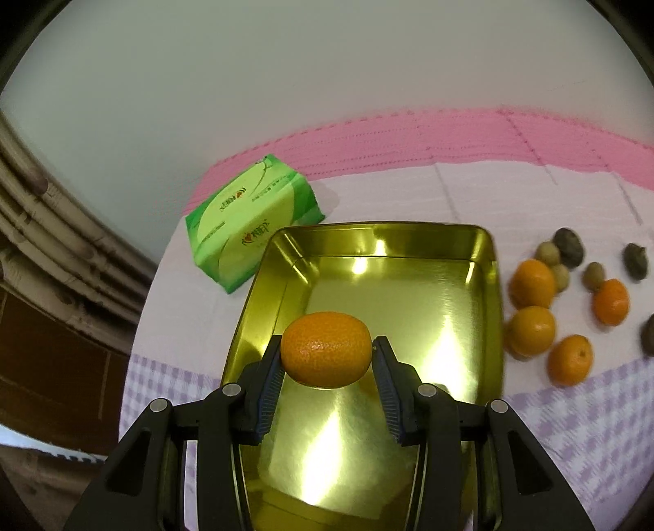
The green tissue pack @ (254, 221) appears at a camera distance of 0.22m.
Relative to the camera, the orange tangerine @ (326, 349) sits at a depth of 0.10m.
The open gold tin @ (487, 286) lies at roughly 0.15m from the camera.
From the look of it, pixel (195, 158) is 0.44m from the camera.
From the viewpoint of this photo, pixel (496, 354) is 0.12m away.
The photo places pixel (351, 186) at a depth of 0.28m.
